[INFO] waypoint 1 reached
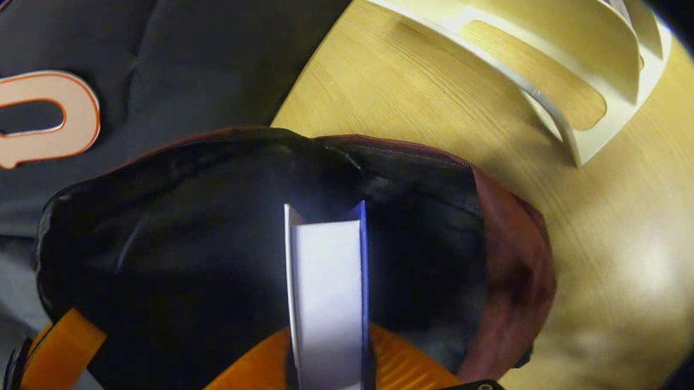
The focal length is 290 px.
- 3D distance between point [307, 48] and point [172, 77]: 260 mm
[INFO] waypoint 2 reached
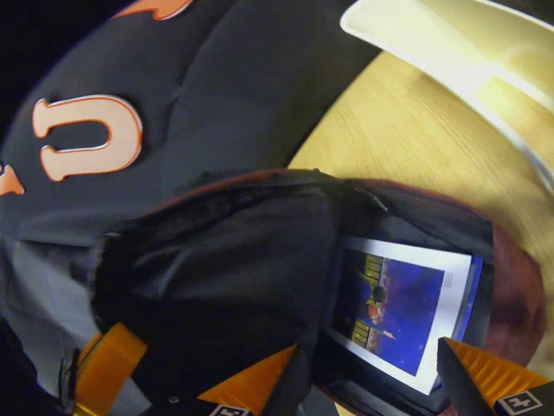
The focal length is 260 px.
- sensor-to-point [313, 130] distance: 556 mm
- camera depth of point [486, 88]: 194 mm
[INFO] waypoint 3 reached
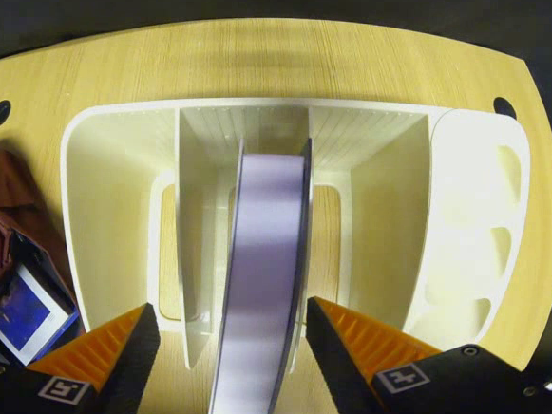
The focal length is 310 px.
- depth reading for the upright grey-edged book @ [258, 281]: 117 mm
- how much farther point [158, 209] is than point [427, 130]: 157 mm
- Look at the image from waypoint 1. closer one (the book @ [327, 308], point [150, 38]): The book @ [327, 308]
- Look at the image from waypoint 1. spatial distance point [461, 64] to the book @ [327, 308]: 307 mm
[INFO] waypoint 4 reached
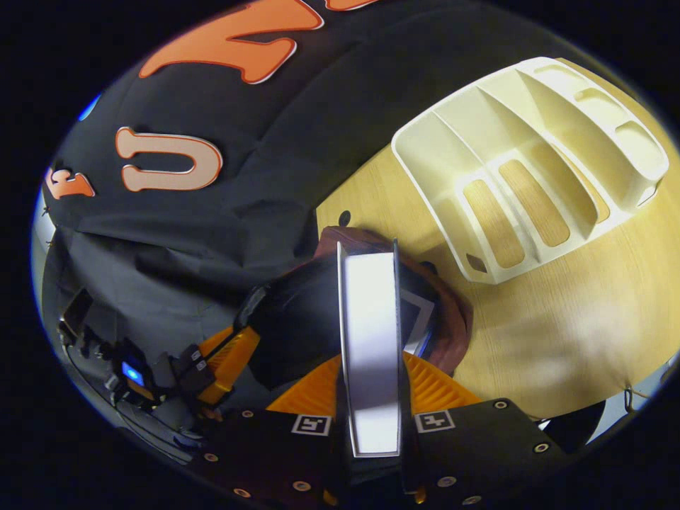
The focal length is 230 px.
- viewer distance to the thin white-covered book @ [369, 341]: 120 mm
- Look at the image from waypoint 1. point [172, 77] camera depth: 345 mm
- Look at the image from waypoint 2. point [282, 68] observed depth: 420 mm
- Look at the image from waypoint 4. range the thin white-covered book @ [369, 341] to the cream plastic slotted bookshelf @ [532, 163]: 403 mm
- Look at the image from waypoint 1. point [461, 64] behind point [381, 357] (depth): 171 mm
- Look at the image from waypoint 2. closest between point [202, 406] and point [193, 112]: Point [202, 406]
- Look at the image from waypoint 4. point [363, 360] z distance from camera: 117 mm
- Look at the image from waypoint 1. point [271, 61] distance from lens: 442 mm
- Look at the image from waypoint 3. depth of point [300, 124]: 201 mm
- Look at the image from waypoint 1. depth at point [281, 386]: 73 mm
